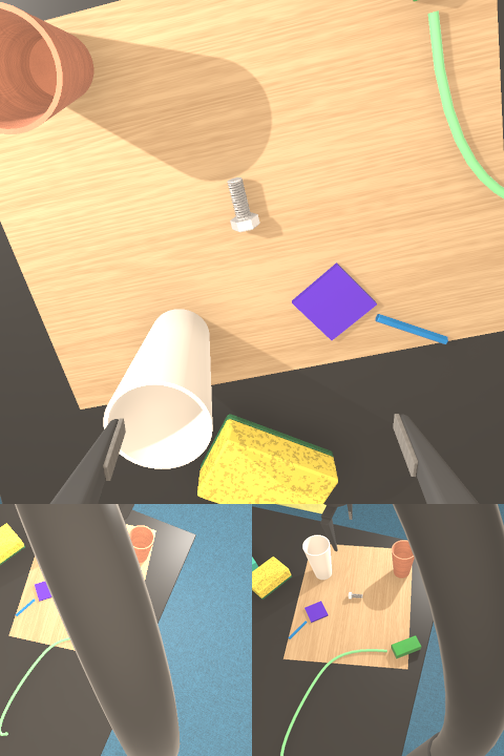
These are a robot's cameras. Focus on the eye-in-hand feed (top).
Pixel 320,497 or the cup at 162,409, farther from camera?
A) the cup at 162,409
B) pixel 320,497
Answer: B)
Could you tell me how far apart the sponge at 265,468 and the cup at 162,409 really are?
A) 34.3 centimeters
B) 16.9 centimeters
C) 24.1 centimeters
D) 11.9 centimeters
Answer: D)
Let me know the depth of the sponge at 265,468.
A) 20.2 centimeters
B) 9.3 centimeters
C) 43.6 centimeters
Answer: C)
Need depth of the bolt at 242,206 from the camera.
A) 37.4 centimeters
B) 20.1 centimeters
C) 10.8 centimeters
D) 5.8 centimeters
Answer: A)
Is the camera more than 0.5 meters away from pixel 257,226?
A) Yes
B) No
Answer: B)
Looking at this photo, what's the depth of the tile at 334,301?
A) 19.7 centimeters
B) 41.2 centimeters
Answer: B)
